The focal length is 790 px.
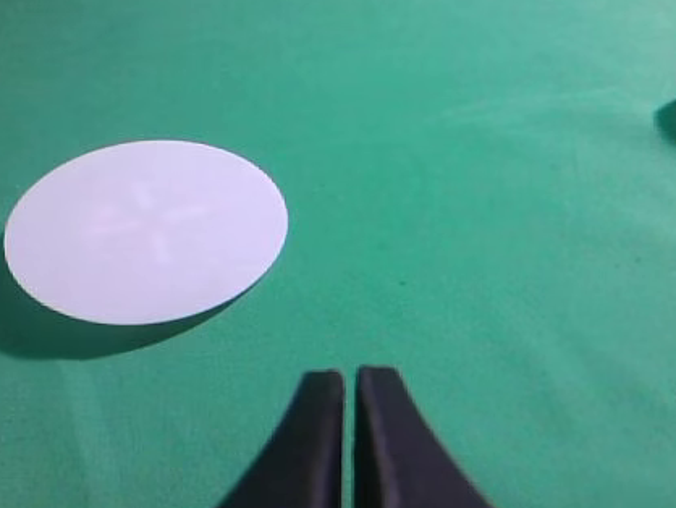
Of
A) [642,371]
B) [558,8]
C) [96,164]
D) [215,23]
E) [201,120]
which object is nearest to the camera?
[642,371]

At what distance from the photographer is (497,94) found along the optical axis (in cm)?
40.5

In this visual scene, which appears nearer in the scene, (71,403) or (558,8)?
(71,403)

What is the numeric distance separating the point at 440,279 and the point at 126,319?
0.399ft

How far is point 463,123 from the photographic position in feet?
1.275

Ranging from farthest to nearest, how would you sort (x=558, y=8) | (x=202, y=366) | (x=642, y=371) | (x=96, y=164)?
1. (x=558, y=8)
2. (x=96, y=164)
3. (x=202, y=366)
4. (x=642, y=371)

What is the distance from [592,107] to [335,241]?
152 millimetres

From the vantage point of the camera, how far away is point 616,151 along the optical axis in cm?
36.0

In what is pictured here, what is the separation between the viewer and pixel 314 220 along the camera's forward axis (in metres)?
0.346

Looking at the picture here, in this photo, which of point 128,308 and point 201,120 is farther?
point 201,120

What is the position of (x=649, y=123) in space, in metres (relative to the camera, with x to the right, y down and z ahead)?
(0.146, -0.061, 0.373)

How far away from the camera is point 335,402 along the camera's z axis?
0.104m

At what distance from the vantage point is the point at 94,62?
477 mm

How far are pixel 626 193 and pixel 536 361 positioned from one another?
102 millimetres

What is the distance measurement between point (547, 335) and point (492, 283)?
0.031 metres

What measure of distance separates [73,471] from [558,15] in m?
0.358

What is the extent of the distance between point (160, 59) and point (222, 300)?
21.9 centimetres

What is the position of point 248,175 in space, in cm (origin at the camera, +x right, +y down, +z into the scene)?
(-4.2, -3.6, 36.8)

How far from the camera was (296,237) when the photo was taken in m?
0.340

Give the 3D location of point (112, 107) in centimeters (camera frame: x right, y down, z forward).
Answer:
(-12.4, -8.1, 43.6)

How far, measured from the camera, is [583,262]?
1.019 ft

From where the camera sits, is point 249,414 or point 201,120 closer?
point 249,414

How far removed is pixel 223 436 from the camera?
0.269 metres
